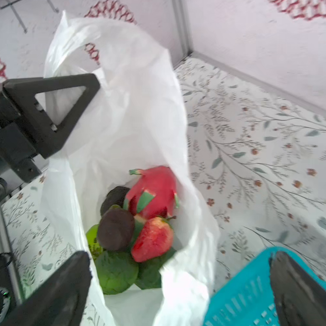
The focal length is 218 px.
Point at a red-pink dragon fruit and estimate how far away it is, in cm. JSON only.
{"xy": [153, 193], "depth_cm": 39.0}
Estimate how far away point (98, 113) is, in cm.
25.2
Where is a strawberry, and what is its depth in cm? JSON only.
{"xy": [153, 240], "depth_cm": 33.7}
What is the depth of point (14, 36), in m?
0.488
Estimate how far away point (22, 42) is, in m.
0.502
